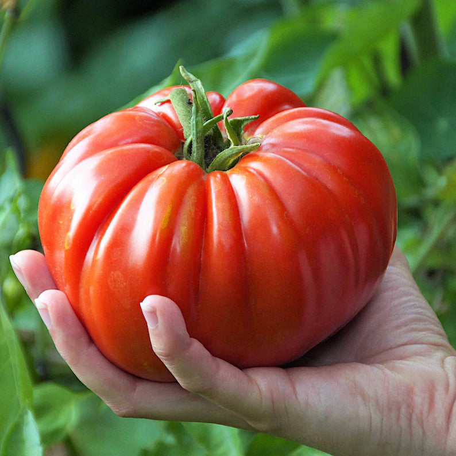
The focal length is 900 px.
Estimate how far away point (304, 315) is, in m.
0.31
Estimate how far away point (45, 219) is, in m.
0.32
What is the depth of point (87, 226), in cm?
30.8
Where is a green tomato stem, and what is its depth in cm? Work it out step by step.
Position in the image: (208, 130)
Endpoints: (180, 66), (232, 165)
Apparent size = √((232 − 180)² + (165 − 66)²) = 112 px
Real size ≈ 4.1 cm
Depth = focal length × real size / apparent size = 900 × 4.1 / 112 = 32.9 cm
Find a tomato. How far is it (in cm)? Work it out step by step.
Position in the image: (219, 228)
Endpoints: (41, 240), (394, 220)
Apparent size = √((394 − 41)² + (240 − 220)²) = 354 px
Real size ≈ 12.2 cm
Depth = focal length × real size / apparent size = 900 × 12.2 / 354 = 31.0 cm
